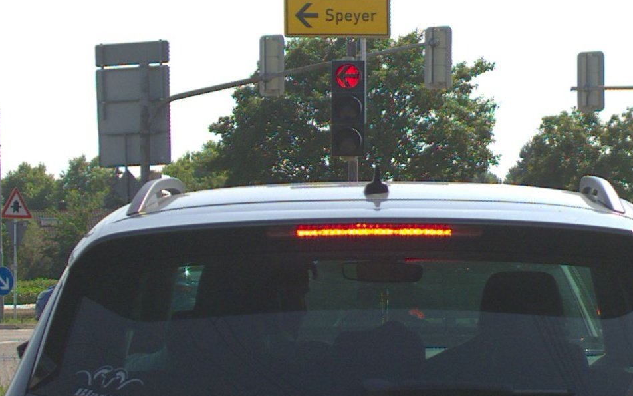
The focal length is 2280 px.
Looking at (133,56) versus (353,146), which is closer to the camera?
(133,56)

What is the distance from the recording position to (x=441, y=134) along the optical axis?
72254 mm

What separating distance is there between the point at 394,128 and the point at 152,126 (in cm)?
1522

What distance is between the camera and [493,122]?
229 feet

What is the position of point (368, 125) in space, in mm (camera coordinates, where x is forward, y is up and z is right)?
(67262, 2117, 1538)

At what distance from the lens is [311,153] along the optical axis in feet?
221

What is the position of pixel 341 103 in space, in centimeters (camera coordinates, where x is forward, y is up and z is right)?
(6713, 275, 73)

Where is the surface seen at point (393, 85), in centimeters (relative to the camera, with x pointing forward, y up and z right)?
(6788, 332, 229)

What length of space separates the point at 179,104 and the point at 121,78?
193 cm

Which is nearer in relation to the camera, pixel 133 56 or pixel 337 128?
pixel 133 56

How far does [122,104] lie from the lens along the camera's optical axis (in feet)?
175

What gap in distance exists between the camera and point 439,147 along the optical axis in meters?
68.7

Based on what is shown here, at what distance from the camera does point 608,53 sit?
2014 inches

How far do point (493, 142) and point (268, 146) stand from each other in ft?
22.1

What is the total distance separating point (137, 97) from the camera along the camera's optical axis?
2089 inches

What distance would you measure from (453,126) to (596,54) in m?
16.9

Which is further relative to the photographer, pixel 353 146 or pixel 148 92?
pixel 353 146

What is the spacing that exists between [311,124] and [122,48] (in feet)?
48.0

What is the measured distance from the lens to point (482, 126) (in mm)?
67618

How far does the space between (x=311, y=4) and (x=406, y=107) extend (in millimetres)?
41207

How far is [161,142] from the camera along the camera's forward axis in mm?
52447
